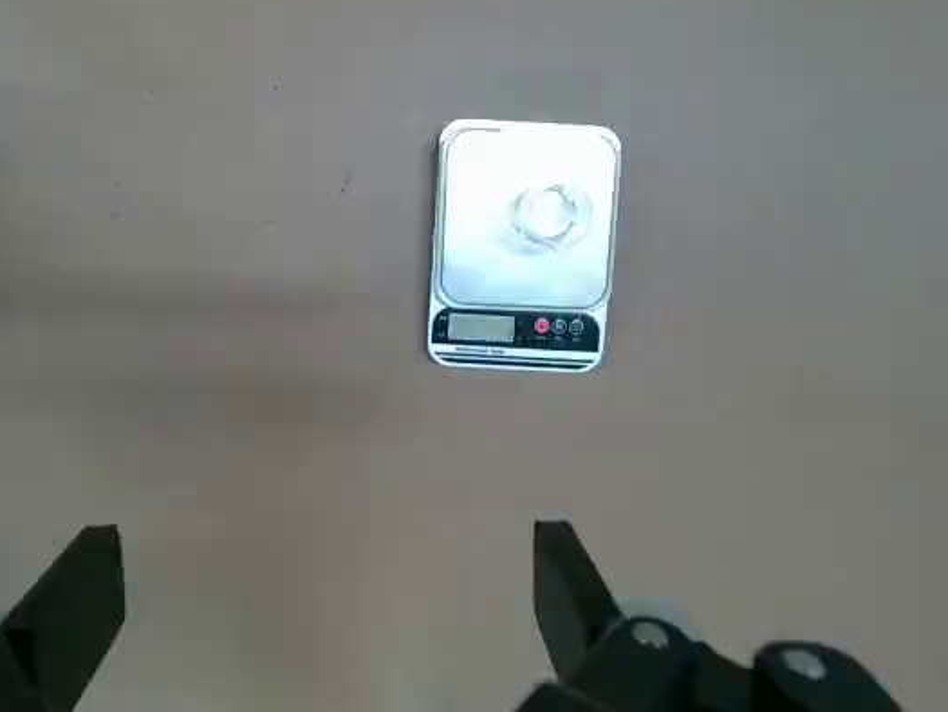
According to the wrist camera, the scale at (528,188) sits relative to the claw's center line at 8.1cm up.
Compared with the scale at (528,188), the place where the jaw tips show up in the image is lower.
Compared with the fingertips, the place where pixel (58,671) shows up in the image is lower.
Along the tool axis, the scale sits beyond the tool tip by 41.6cm.
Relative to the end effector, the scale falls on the right.
